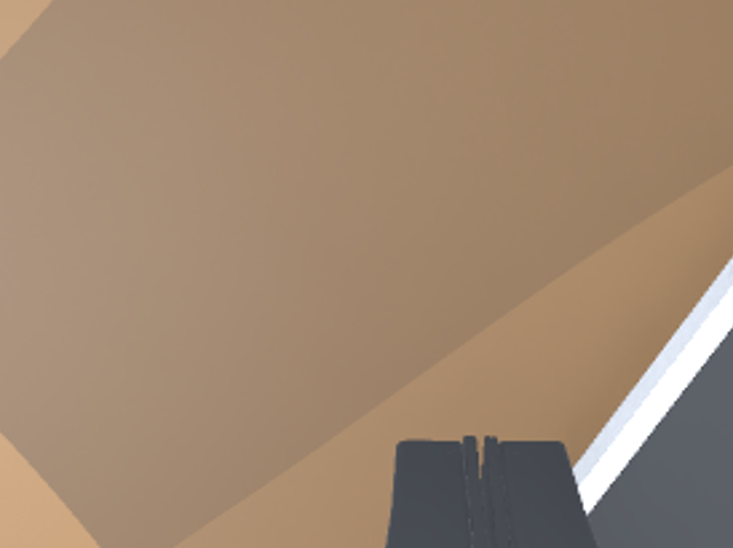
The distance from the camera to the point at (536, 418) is 5 inches.
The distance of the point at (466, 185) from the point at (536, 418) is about 1 inch.
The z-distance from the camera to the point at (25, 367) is 5 inches.
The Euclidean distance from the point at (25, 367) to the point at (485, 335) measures 2 inches.
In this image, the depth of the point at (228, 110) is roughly 4 inches.
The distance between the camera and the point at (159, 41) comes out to 4 inches.
